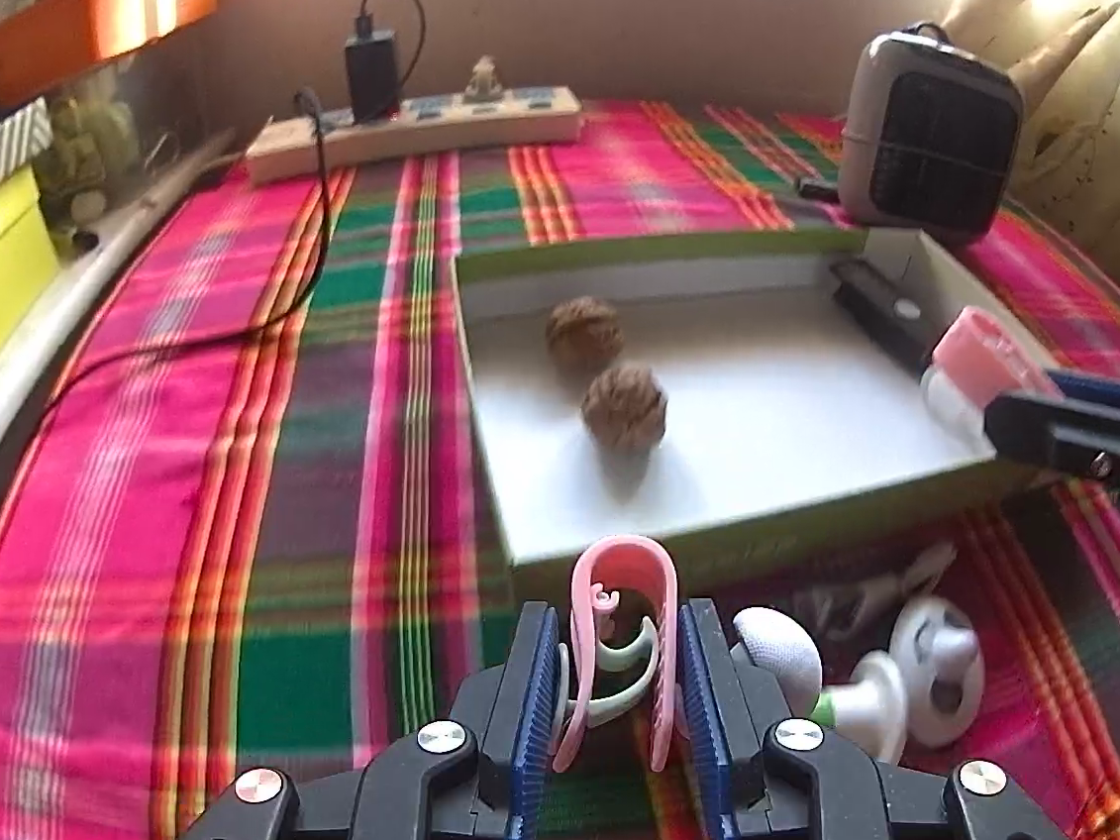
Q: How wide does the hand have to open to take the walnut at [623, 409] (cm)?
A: 2.7 centimetres.
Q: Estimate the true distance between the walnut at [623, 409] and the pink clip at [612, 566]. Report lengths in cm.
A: 7.9 centimetres.
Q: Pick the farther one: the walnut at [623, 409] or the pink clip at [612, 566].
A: The walnut.
